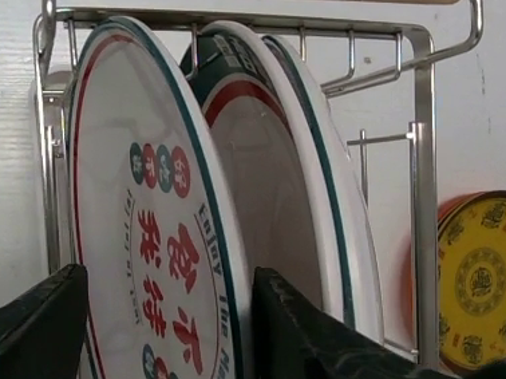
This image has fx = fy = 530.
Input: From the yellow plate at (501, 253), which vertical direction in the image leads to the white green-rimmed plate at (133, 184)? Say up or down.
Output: up
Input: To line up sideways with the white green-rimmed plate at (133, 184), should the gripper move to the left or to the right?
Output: left
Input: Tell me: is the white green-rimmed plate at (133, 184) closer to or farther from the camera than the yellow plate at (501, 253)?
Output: closer
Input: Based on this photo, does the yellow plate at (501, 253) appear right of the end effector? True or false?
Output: true
